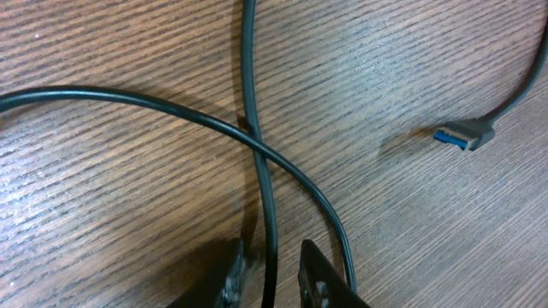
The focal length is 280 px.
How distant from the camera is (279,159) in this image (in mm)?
97

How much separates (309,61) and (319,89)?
0.037 feet

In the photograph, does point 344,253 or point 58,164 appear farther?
point 344,253

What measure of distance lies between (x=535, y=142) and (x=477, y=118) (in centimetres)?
5.0

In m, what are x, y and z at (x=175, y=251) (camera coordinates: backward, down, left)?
(-0.093, 0.032, 0.034)

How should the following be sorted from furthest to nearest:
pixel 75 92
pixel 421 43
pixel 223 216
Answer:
pixel 421 43, pixel 223 216, pixel 75 92

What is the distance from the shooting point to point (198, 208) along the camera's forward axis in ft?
0.310

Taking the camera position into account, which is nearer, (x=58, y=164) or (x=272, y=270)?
(x=58, y=164)

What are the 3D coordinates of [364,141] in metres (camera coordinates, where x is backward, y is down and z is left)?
(-0.115, -0.006, -0.037)

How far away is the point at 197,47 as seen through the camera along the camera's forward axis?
90mm

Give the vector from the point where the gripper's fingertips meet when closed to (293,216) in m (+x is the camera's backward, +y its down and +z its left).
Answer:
(-0.012, -0.010, -0.008)

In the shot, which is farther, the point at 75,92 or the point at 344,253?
the point at 344,253

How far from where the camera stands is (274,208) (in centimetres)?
10.0

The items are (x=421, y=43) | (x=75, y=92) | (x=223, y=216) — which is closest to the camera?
(x=75, y=92)

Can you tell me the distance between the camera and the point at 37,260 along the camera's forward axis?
80mm

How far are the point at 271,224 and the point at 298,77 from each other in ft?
0.179

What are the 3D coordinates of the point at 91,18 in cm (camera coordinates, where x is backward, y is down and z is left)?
(-7.9, -4.0, 5.3)

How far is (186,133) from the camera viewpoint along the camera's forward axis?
0.091 metres

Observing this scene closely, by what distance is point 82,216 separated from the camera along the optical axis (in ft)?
0.273

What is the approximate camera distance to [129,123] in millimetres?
85

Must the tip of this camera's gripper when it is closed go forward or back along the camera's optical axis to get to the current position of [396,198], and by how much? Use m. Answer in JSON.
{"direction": "forward", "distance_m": 0.028}

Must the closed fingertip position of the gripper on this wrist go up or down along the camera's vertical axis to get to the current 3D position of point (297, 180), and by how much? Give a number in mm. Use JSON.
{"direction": "up", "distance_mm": 24}

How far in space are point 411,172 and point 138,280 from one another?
4.59 inches

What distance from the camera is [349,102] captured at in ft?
0.364

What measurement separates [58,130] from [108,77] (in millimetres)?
21

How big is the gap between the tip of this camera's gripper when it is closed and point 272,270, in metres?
0.010

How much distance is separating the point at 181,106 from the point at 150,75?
13mm
